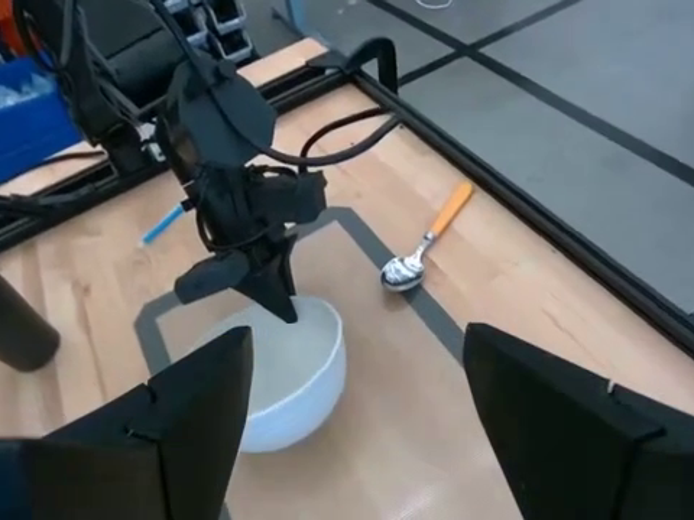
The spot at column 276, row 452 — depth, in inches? Estimated at 16.5in.
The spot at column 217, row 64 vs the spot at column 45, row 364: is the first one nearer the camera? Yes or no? Yes.
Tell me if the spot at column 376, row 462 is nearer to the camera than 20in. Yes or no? Yes.
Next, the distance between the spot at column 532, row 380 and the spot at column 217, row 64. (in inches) It's about 11.7in.
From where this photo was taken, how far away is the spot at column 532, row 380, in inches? It's about 3.2in away.
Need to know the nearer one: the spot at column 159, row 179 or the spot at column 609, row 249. The spot at column 159, row 179 is nearer.
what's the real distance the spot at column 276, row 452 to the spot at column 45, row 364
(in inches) It comes to 11.7in.
